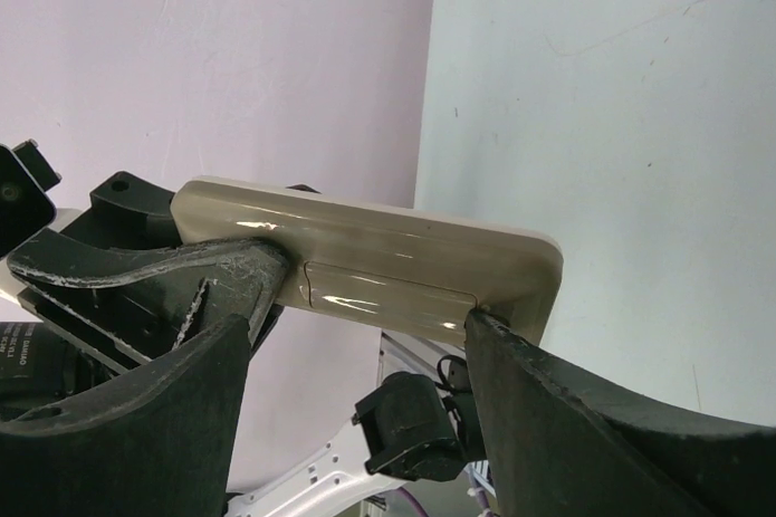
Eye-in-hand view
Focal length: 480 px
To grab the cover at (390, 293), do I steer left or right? right
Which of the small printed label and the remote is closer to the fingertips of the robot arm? remote
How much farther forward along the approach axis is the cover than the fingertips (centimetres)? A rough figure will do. 1
